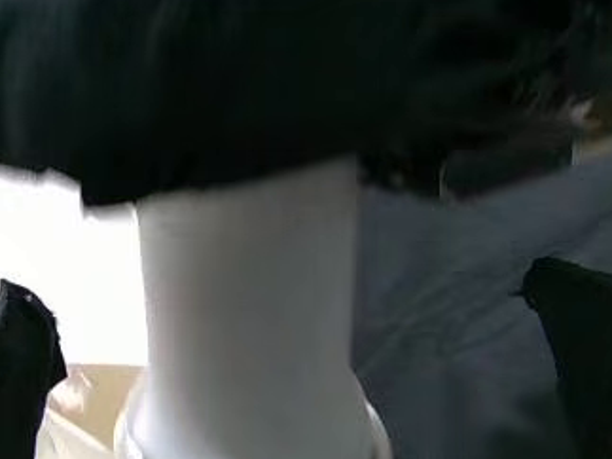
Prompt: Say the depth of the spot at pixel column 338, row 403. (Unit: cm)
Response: Looks like 14.9 cm.

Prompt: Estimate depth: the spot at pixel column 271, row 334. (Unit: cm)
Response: Around 13.3 cm.

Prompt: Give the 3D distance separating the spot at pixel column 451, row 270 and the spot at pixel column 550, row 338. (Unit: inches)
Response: Approximately 7.6 in.

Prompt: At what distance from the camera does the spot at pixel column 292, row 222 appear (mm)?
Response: Roughly 123 mm.

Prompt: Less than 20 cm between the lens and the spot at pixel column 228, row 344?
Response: Yes.

